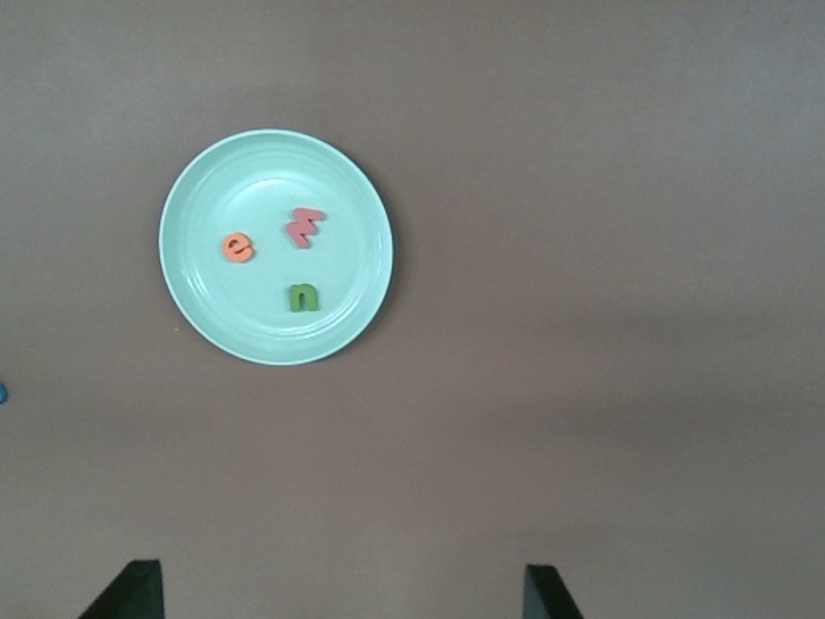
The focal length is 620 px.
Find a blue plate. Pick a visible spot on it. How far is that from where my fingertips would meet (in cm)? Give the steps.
Where the fingertips would meet: pixel (349, 578), depth ~ 16.4 cm
Blue plate: pixel (284, 296), depth ~ 55.3 cm
Ahead = object depth - fingertip depth = 55.3 - 16.4 = 38.9 cm
Right of the fingertips ~ -8.3 cm
Down from the fingertips ~ -11.3 cm
Distance = sqrt(ahead**2 + right**2 + down**2) = sqrt(38.9**2 + (-8.3)**2 + (-11.3)**2) = 41.3 cm
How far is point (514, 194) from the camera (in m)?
0.526
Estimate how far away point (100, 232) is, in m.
0.545
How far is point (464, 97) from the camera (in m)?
0.506
